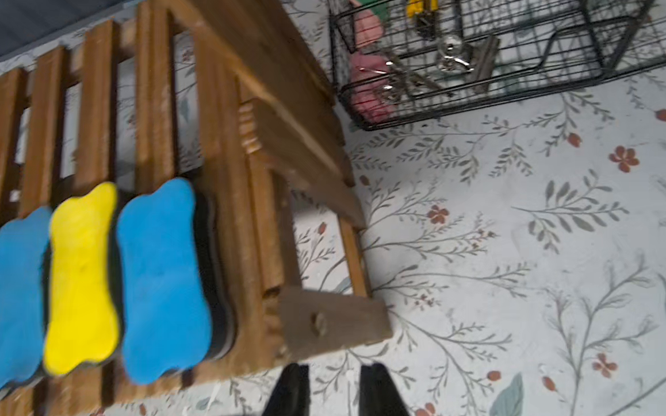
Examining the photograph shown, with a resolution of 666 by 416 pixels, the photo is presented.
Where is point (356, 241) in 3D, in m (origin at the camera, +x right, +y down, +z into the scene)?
(0.018, 0.021, 0.295)

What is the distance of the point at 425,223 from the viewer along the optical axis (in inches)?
11.71

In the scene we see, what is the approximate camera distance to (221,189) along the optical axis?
181mm

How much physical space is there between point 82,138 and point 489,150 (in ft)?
0.90

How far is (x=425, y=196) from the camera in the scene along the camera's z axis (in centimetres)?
30.2

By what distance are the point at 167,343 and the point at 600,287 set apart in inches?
9.96

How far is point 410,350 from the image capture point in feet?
0.93

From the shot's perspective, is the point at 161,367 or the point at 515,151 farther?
the point at 515,151

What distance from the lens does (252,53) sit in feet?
0.57

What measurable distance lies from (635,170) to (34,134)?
15.40 inches

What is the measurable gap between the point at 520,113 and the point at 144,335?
0.28 m

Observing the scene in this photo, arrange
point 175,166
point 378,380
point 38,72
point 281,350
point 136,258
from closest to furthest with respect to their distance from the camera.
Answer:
point 378,380 < point 281,350 < point 136,258 < point 175,166 < point 38,72

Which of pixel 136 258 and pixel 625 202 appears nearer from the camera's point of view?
pixel 136 258

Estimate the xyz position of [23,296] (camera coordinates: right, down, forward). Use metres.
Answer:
(-0.139, 0.036, 0.181)

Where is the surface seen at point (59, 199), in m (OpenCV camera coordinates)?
(-0.157, -0.006, 0.225)

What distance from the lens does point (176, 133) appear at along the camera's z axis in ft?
0.67

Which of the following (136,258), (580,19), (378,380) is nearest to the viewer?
(378,380)

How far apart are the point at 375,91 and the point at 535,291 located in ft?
0.56

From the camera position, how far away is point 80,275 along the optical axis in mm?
171

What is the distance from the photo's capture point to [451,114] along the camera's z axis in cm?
30.7

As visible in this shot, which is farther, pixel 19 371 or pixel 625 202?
pixel 625 202

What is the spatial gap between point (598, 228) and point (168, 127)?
274 mm

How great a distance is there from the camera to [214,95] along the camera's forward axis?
198 millimetres
